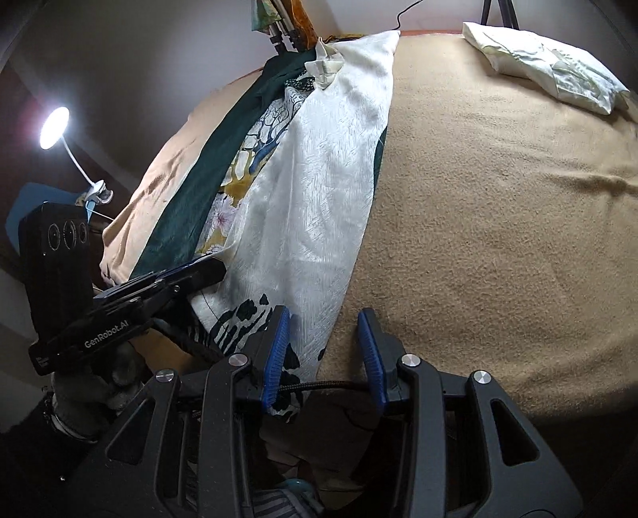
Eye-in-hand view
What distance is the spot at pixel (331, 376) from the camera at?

118 mm

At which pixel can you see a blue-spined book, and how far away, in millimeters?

blue-spined book not visible

